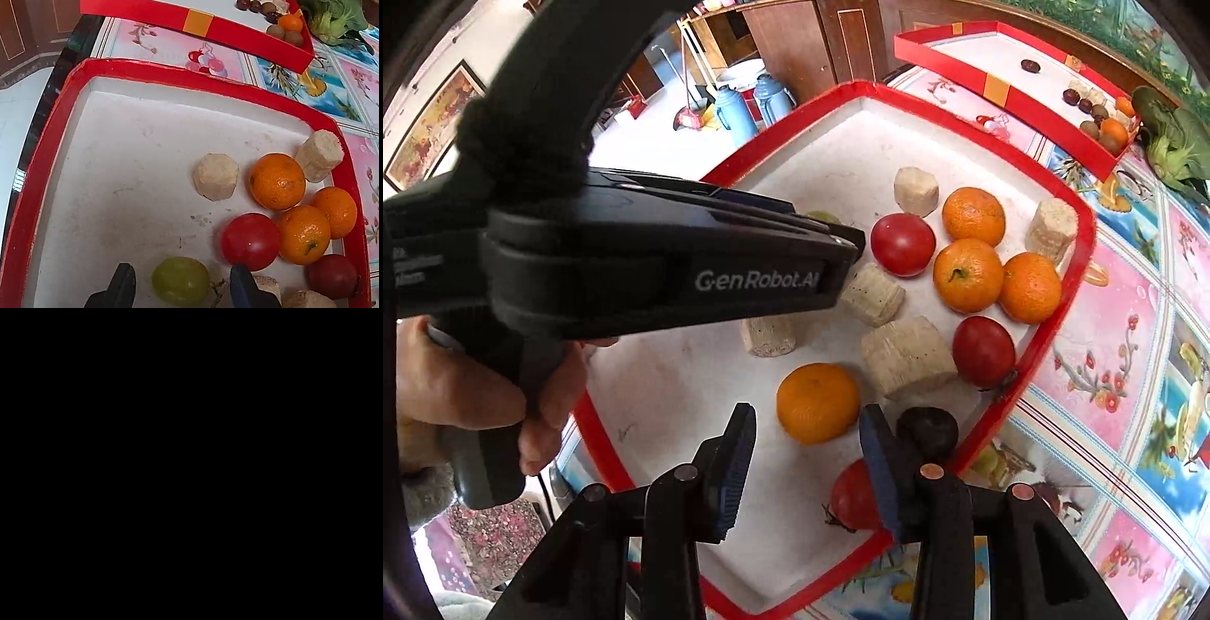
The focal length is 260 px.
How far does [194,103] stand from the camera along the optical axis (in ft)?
0.65

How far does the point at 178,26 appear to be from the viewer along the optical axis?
0.26 m

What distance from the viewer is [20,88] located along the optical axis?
3.829 ft

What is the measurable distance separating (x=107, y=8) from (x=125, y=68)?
134 millimetres

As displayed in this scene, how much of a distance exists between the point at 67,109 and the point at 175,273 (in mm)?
116

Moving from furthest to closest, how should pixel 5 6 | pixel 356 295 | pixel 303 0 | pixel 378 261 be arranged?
1. pixel 5 6
2. pixel 303 0
3. pixel 378 261
4. pixel 356 295

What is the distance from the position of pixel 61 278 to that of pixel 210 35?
25.7 cm

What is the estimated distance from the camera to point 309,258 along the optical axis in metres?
0.13

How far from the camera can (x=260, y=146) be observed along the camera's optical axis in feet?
0.64

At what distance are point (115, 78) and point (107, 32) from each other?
97mm

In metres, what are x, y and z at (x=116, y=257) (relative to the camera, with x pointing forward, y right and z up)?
(0.129, -0.039, -0.054)

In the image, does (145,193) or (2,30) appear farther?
(2,30)

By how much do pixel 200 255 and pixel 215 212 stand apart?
0.03 m

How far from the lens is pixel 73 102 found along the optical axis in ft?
0.52

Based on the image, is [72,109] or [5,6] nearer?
[72,109]

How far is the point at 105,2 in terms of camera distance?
9.47 inches

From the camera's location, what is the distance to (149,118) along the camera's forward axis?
184mm

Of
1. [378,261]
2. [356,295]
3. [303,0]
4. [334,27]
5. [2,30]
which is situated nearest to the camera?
[356,295]

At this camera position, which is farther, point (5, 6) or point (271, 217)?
point (5, 6)

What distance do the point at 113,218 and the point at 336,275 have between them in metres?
0.14

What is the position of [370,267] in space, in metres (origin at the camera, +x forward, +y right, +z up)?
(0.163, 0.150, -0.085)

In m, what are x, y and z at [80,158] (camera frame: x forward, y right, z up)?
(0.156, -0.068, -0.001)

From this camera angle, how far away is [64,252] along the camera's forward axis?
0.12m
